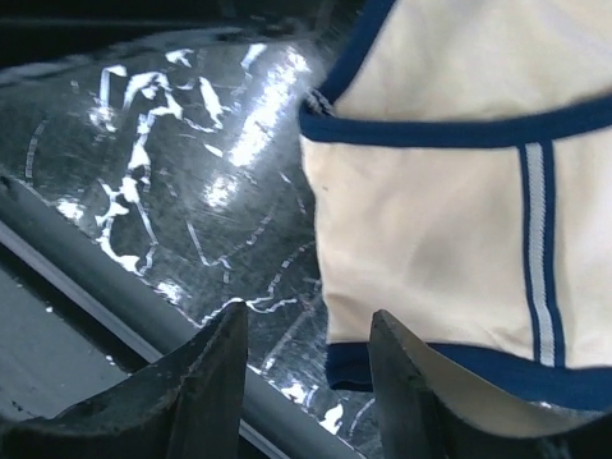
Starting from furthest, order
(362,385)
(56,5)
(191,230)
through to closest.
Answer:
(191,230) > (362,385) > (56,5)

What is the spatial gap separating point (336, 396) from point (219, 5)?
14.2 cm

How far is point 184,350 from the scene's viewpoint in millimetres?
107

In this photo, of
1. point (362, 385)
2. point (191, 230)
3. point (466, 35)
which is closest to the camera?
point (466, 35)

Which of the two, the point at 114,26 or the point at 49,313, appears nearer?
the point at 114,26

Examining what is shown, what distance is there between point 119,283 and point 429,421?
0.549 ft

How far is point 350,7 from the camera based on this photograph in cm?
14.6

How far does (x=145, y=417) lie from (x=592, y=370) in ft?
0.43

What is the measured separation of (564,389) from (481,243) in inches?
1.96

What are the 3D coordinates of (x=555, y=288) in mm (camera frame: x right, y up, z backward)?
(73, -17, -144)

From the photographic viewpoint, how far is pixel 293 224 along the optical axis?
17.0 cm

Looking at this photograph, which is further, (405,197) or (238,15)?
(405,197)

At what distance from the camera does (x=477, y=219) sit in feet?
0.49

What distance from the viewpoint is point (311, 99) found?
146 mm

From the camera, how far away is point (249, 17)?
0.09m

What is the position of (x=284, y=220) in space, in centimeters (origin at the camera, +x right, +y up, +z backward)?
(-0.7, 0.3, -17.1)

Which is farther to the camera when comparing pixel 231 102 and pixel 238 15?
pixel 231 102

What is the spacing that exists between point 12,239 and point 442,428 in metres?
0.22

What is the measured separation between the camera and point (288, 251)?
0.569 feet

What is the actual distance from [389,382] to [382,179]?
0.06m

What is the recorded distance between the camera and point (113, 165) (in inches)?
7.41

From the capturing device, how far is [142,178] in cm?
18.5

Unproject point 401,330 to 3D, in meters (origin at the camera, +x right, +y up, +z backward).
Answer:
(0.024, -0.025, -0.122)
